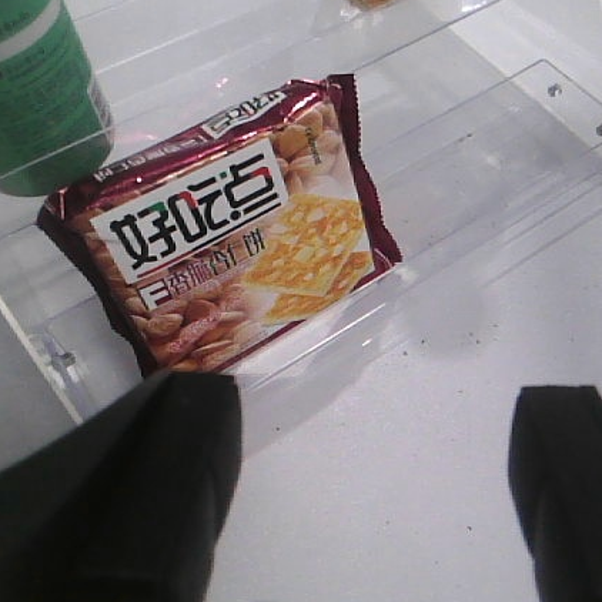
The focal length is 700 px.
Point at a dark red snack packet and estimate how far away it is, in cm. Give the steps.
Position in the image: (234, 228)
Endpoints: (100, 298), (367, 172)
Apparent span = sqrt((367 - 100)^2 + (298 - 172)^2) = 295 px
Actual span: about 13.7 cm
Distance = focal length * actual span / apparent span = 700 * 13.7 / 295 = 32.5 cm
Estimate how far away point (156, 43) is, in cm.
52.6
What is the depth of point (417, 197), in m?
0.444
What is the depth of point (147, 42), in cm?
52.6
